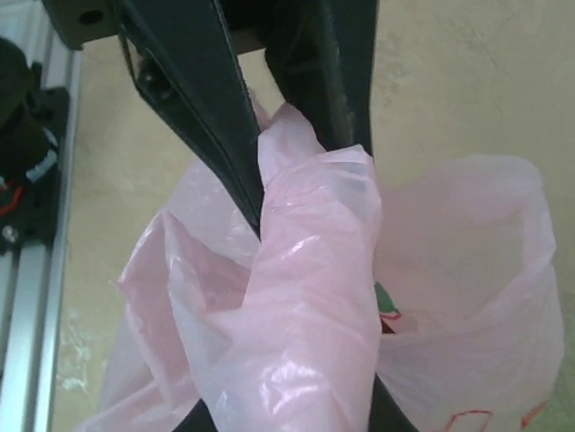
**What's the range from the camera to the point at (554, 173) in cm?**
Close to 42.6 cm.

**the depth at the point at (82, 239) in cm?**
The depth is 44.0 cm.

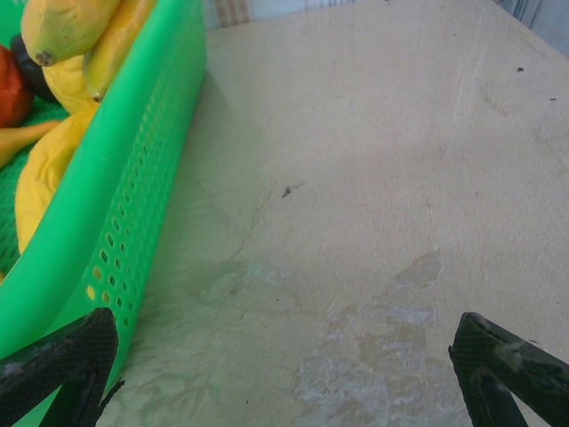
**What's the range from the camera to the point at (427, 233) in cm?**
Close to 18.2 cm.

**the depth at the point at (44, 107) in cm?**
The depth is 29.8 cm.

